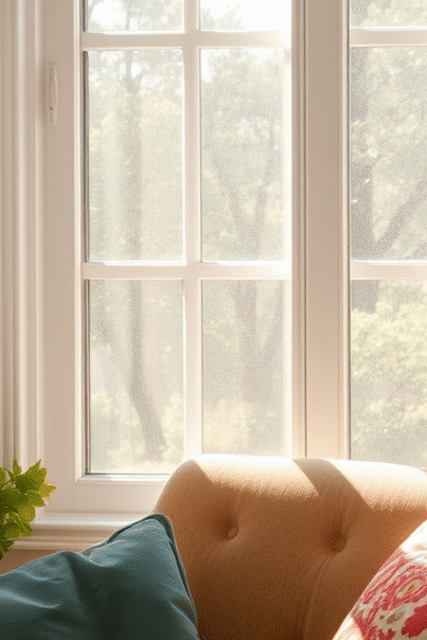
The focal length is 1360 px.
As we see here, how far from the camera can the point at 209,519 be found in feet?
7.73

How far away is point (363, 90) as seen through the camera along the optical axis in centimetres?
267

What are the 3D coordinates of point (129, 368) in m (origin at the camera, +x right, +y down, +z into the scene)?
(-0.17, 0.10, 2.76)

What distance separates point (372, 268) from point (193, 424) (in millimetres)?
476

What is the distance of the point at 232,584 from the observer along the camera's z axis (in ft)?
7.50

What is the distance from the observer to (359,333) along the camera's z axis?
267 centimetres

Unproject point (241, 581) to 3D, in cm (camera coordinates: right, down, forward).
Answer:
(5, 44, 228)

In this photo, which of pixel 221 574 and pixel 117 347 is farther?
pixel 117 347

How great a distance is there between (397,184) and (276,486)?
0.69 meters

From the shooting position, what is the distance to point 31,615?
1977 mm

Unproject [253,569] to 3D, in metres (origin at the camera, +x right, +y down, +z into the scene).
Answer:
(0.07, 0.42, 2.29)

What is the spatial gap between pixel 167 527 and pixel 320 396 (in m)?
0.52

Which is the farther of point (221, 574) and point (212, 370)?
point (212, 370)

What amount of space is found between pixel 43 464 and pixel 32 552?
18cm

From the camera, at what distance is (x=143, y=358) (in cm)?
275

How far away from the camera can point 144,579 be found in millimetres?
2091

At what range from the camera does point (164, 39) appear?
2.71 m

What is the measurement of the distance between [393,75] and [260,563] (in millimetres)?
1002

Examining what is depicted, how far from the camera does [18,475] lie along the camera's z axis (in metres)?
2.52

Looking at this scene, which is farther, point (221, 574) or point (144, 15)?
point (144, 15)

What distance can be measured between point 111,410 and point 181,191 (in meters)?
0.47
